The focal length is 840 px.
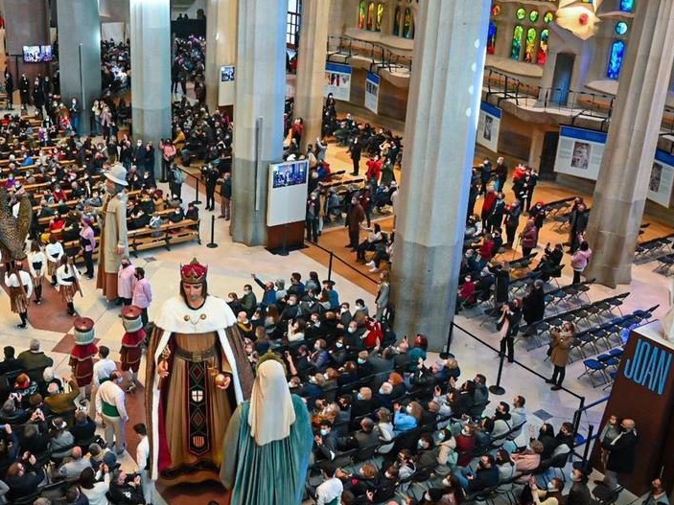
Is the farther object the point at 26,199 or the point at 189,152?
the point at 189,152

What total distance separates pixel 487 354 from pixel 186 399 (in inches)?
288

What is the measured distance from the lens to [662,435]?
12.0m

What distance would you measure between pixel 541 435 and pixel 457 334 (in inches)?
203

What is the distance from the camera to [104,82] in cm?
3345

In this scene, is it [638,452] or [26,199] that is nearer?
[638,452]

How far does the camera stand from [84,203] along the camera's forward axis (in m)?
18.9

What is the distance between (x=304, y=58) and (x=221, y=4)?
510cm

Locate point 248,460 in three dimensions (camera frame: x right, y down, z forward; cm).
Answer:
(-88, 207, 834)

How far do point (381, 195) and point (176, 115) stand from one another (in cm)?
1012

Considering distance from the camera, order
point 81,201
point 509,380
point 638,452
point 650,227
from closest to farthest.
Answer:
point 638,452 → point 509,380 → point 81,201 → point 650,227

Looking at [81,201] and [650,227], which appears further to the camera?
[650,227]

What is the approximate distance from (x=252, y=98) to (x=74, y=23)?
13769 mm

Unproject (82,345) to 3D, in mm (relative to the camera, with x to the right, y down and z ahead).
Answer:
(-3823, 1403, 12385)

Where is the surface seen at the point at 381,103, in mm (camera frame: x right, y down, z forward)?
(1739, -6031, 34553)

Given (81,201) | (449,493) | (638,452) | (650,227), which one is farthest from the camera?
(650,227)

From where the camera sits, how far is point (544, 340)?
53.9 ft

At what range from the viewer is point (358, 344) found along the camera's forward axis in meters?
13.6

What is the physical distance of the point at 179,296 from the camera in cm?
968

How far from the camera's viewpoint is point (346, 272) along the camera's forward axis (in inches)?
740

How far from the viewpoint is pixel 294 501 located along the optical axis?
8.65 meters

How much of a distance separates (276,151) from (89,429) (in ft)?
33.6

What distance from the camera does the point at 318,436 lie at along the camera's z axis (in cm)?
1074
